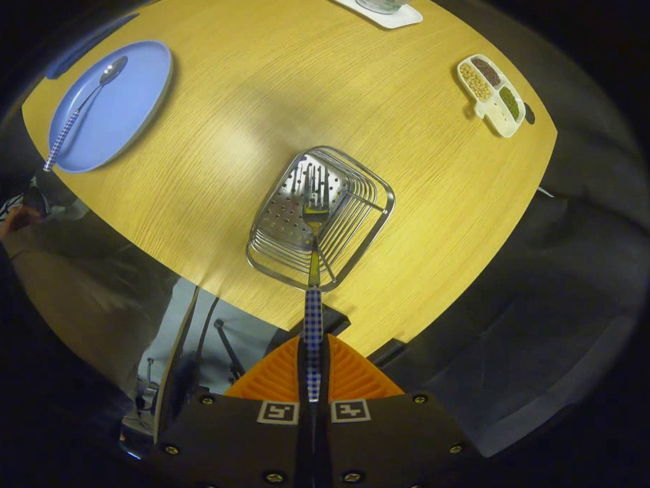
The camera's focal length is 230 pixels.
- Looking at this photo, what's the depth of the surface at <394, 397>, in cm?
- ~7 centimeters
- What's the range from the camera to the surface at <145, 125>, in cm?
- ~16 centimeters
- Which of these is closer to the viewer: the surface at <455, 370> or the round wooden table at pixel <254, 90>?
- the round wooden table at pixel <254, 90>
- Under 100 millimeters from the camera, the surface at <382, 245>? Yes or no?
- no
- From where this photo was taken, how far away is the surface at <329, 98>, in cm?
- ~20 centimeters
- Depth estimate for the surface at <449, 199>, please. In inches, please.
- ~11 inches
